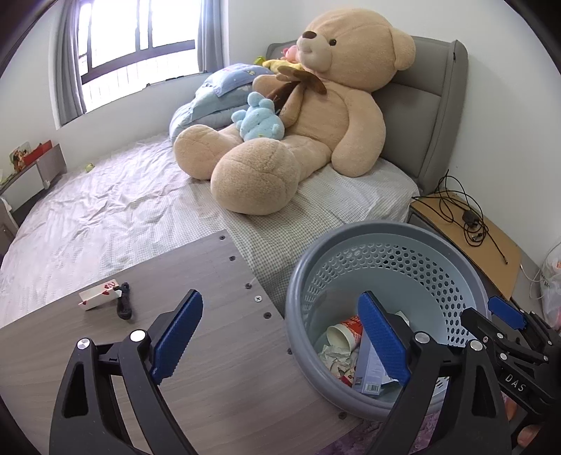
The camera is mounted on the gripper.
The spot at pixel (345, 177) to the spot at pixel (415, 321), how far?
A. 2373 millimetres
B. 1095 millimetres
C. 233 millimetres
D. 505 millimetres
D
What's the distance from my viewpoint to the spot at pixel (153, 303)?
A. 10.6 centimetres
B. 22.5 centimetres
B
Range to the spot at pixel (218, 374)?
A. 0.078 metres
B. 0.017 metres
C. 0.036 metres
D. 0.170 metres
D
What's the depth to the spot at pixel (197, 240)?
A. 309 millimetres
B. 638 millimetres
A
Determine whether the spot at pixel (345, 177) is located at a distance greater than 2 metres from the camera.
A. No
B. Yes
A
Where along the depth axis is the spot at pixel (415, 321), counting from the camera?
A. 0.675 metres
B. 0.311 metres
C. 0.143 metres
B
